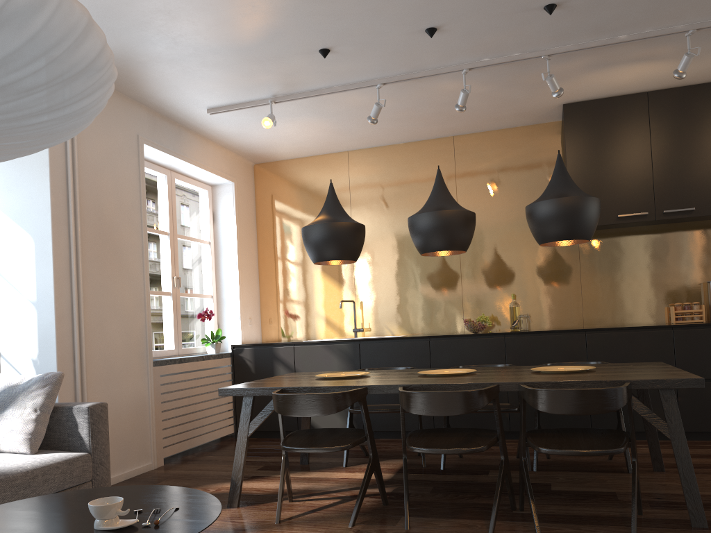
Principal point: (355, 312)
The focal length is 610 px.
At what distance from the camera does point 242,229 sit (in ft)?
20.5

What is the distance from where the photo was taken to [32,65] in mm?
1183

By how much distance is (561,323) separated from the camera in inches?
221

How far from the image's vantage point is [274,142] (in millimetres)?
5840

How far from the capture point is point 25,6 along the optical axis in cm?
106

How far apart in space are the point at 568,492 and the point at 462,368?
3.46 feet

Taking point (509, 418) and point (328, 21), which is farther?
point (509, 418)

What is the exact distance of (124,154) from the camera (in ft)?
14.8

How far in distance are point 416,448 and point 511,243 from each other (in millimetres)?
3269

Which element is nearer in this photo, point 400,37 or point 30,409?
point 30,409

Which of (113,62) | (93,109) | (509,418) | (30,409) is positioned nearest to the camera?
(113,62)

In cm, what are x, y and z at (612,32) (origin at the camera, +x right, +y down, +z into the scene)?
(164, -179, 392)

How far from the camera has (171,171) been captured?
5497 millimetres

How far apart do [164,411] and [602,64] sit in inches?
165

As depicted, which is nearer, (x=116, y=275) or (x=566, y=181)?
(x=566, y=181)

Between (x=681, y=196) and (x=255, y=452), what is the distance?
13.2 feet

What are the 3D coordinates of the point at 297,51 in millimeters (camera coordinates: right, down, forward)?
(-373, -1686, 3955)

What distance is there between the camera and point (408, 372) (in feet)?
13.2

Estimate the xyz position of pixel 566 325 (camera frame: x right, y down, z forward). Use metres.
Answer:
(1.93, 0.11, 5.59)

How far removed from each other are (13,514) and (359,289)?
179 inches

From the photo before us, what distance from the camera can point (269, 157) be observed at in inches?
250

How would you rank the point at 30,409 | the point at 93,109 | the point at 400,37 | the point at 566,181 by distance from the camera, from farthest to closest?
the point at 400,37 → the point at 566,181 → the point at 30,409 → the point at 93,109

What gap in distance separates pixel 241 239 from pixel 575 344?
333cm
